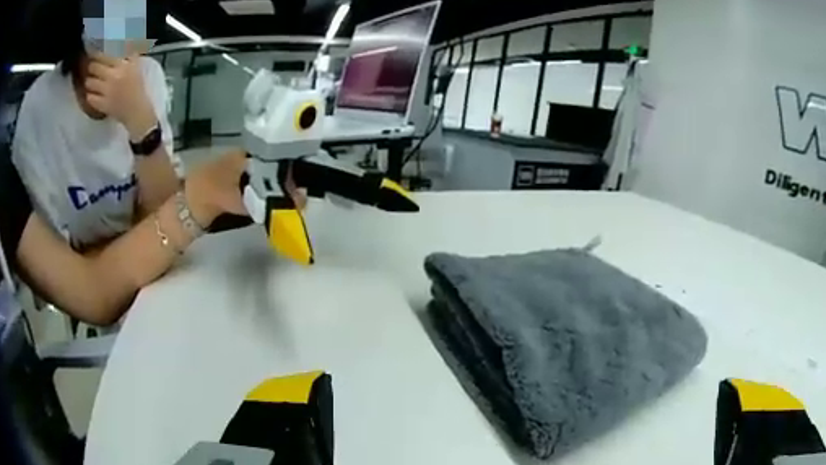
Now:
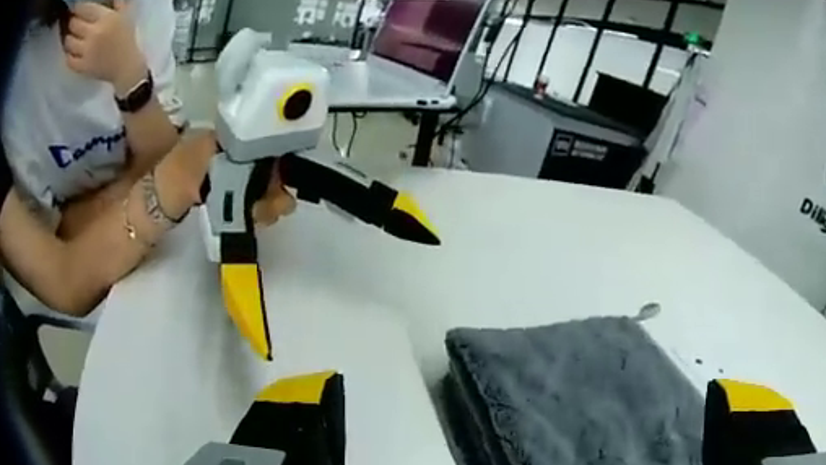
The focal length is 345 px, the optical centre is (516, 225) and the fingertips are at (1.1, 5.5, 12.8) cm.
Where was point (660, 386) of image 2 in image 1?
[604, 274]
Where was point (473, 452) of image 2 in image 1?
[453, 338]
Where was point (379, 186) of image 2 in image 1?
[370, 174]
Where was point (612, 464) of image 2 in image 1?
[565, 321]
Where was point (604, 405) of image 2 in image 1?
[555, 285]
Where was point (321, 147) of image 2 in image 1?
[321, 155]
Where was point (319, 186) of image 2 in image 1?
[323, 182]
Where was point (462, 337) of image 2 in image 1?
[439, 259]
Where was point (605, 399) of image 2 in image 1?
[557, 282]
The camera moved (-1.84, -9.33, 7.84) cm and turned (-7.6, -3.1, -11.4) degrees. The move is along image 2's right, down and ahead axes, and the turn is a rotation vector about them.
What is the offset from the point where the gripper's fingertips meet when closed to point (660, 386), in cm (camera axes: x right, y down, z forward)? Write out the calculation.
Match in image 1: (604, 274)
Lens distortion: too large to triangulate
Depth by eye ≈ 21.8 cm
Right of the camera ≈ 10.6 cm
Down from the camera ≈ 11.9 cm
From the fingertips = (right, down, depth) − fingertips = (10.6, 11.9, 21.8) − (1.1, 5.5, 12.8) = (9.5, 6.4, 9.0) cm
Between the fingers? no
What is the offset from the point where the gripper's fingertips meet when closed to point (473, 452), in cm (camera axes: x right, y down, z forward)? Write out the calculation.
Match in image 1: (453, 338)
Lens distortion: too large to triangulate
Depth by eye ≈ 17.5 cm
Right of the camera ≈ -2.6 cm
Down from the camera ≈ 13.8 cm
From the fingertips = (right, down, depth) − fingertips = (-2.6, 13.8, 17.5) − (1.1, 5.5, 12.8) = (-3.7, 8.3, 4.7) cm
Between the fingers? no
